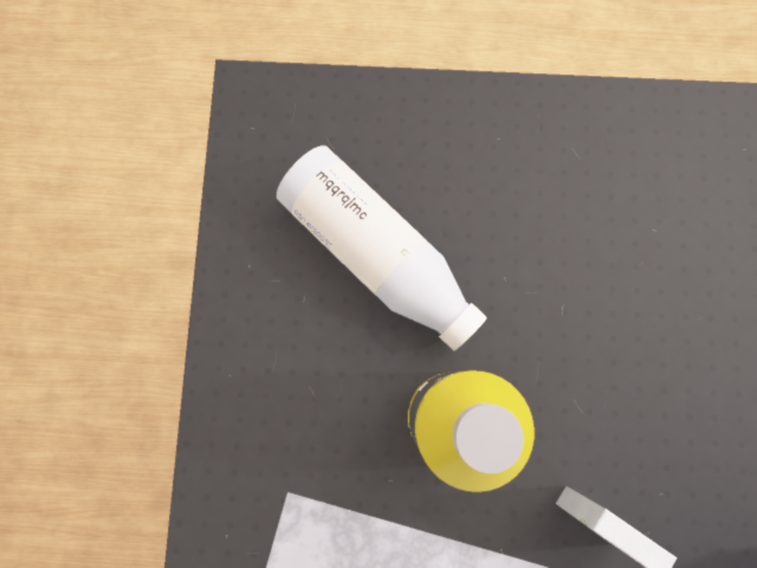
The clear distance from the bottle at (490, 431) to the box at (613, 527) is 5.5 cm.
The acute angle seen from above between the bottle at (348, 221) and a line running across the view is 44 degrees.
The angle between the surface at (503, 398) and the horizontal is 56 degrees.
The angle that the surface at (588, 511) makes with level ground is 90 degrees.
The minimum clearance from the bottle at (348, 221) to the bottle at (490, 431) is 1.3 cm.
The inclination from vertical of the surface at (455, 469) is 34 degrees.
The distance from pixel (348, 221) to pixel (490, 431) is 16.0 cm.
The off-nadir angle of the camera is 9 degrees.
